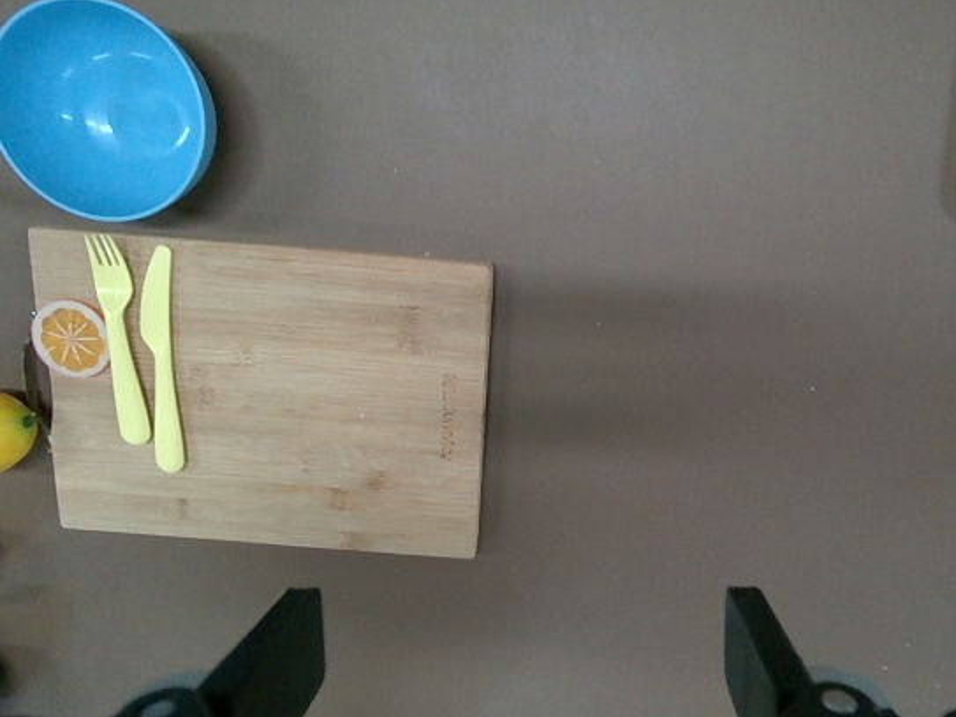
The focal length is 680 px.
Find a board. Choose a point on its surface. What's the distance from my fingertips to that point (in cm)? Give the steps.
Where the fingertips would meet: pixel (526, 602), depth ≈ 16.4 cm
Board: pixel (301, 391), depth ≈ 50.9 cm
Ahead = object depth − fingertip depth = 50.9 − 16.4 = 34.5 cm
Right of the fingertips ≈ -18.9 cm
Down from the fingertips ≈ -2.7 cm
Distance = √(ahead² + right² + down²) = √(34.5² + (-18.9)² + (-2.7)²) = 39.4 cm
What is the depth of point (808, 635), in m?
0.58
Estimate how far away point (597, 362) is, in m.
0.52
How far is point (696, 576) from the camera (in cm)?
56.8
